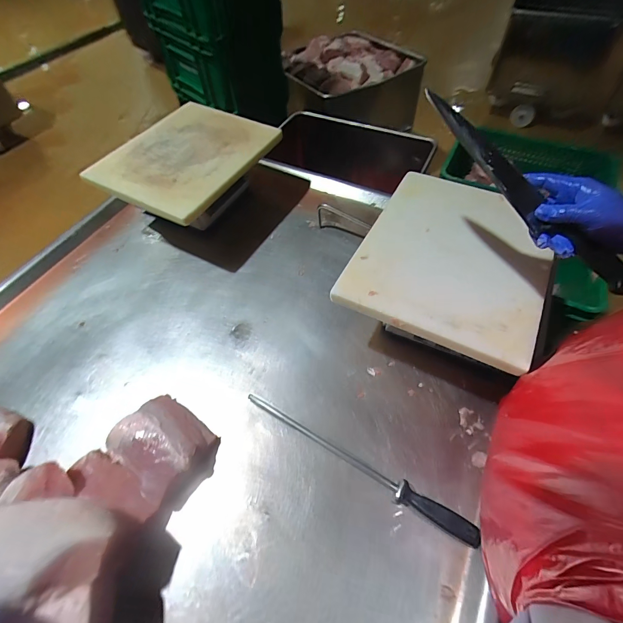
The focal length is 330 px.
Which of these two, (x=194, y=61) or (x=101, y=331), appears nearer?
(x=101, y=331)

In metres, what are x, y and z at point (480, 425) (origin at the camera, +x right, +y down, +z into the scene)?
(0.302, 0.204, 0.587)

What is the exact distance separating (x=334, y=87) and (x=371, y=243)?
4.606 feet

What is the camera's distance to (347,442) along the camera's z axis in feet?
1.866

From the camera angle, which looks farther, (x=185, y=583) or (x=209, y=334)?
(x=209, y=334)

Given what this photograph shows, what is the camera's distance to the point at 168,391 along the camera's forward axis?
63.6 centimetres

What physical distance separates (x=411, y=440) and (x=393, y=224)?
39.4 centimetres

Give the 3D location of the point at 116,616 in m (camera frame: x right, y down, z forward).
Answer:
(-0.252, 0.394, 0.423)

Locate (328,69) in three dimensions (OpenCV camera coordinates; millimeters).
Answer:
(87, -1270, 1720)

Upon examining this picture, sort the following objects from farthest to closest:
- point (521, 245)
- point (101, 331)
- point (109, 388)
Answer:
point (101, 331), point (109, 388), point (521, 245)

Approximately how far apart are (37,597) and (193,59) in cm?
159.7

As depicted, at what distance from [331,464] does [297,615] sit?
0.199 m

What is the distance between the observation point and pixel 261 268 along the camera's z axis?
2.638 ft

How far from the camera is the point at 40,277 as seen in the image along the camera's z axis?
824 millimetres

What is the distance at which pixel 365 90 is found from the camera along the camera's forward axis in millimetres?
1679

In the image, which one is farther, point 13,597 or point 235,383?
point 235,383

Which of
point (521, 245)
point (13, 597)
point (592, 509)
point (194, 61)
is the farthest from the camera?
point (194, 61)

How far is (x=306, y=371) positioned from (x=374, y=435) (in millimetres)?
171

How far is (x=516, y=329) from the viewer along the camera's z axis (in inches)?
18.84

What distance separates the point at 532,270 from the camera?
0.545m

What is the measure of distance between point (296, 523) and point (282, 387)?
22.1cm

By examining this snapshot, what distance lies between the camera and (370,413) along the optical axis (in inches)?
23.48

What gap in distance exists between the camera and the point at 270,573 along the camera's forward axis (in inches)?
18.96
